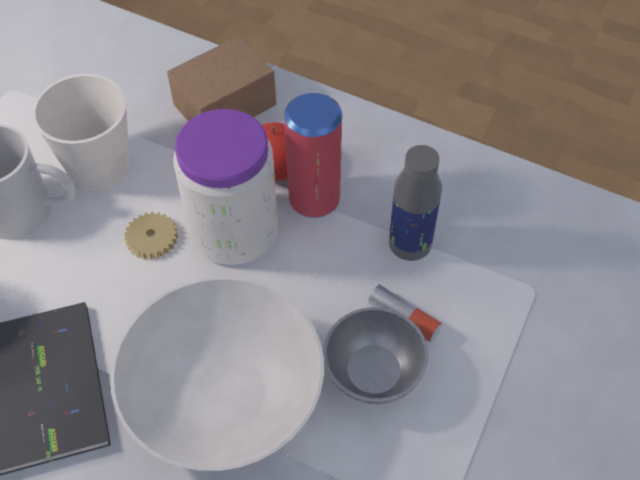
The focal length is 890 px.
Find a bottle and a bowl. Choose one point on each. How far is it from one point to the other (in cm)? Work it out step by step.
Bottle: at (415, 204), depth ≈ 80.4 cm
Bowl: at (375, 355), depth ≈ 81.9 cm
Difference in the image plane ≈ 14.2 cm
Depth difference = 81.9 - 80.4 = 1.5 cm
Total distance = sqrt(difference in the image plane^2 + depth difference^2) = sqrt(14.2^2 + 1.5^2) = 14.3 cm
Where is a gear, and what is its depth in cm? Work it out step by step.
Position in the image: (155, 242)
Opposite edges: (124, 235), (177, 235)
Apparent span = 177 - 124 = 53 px
True span ≈ 5.3 cm
Depth = focal length * true span / apparent span = 890 * 5.3 / 53 = 89.0 cm
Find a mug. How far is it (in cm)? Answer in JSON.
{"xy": [25, 186], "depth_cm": 85.5}
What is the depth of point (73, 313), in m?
0.837
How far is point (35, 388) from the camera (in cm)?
79.4
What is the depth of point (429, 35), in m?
2.361
